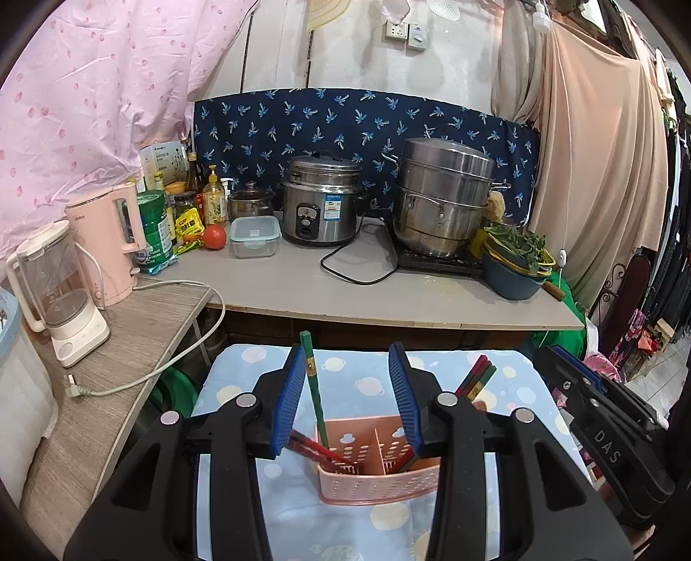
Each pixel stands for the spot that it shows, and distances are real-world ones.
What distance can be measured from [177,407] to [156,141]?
0.899 meters

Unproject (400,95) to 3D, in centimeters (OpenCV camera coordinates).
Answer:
(19.9, -67.6, 79.0)

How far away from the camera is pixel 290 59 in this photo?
0.797 meters

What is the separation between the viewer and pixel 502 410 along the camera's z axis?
0.382 m

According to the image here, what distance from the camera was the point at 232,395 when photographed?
388 millimetres

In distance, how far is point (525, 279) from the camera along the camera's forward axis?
0.604m

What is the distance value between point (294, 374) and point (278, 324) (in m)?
0.603

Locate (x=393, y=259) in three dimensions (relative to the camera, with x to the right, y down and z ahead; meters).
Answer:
(0.144, -0.062, 0.803)

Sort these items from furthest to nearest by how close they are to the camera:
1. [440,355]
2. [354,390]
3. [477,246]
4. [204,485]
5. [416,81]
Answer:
[416,81], [477,246], [440,355], [354,390], [204,485]

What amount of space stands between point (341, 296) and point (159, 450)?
0.554 meters

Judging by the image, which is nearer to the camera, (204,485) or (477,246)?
(204,485)

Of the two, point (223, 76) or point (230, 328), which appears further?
point (223, 76)

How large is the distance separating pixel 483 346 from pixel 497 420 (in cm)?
81.4

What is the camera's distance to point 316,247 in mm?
812

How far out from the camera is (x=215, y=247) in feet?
2.412

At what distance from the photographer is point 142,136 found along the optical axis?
0.606 metres

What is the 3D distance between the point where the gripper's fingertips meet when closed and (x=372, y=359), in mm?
386

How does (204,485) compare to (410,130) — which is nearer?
(204,485)

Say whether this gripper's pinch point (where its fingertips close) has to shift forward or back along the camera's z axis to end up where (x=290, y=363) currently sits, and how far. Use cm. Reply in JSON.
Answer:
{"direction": "back", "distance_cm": 2.8}

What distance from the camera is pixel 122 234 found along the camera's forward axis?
423 mm

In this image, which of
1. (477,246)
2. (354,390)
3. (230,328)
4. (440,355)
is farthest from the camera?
(477,246)

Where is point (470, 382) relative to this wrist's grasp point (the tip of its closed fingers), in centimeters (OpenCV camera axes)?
(12.2, 6.6, 9.6)

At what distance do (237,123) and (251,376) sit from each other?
0.934 m

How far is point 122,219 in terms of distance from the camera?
0.421 meters

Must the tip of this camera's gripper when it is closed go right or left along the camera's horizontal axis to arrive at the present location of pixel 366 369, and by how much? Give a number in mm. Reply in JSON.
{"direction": "right", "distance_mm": 37}

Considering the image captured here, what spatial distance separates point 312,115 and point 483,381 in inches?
38.37

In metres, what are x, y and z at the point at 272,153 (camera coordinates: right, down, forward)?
(-0.292, -0.498, 0.935)
